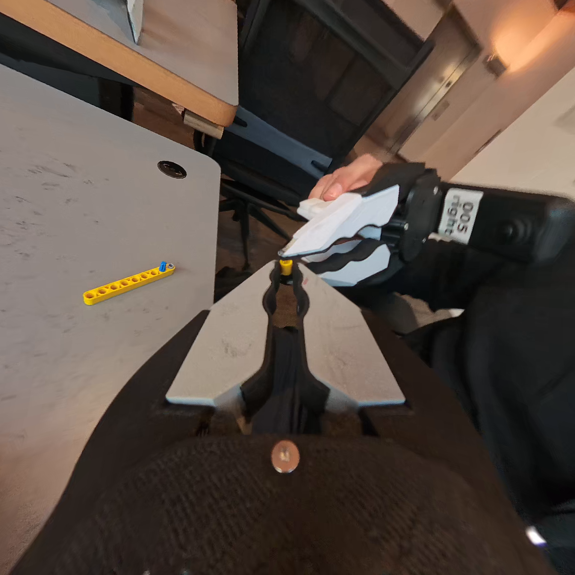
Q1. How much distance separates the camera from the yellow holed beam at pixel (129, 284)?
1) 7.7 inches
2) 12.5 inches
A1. 1

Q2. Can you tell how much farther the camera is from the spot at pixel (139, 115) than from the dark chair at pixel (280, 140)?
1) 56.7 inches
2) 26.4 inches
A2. 2

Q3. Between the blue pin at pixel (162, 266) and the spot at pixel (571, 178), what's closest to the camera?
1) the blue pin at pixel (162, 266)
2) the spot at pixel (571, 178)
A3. 1

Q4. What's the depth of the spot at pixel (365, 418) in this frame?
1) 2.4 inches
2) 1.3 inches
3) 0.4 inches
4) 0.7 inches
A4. 1

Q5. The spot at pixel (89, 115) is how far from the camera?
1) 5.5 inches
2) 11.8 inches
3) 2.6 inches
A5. 2

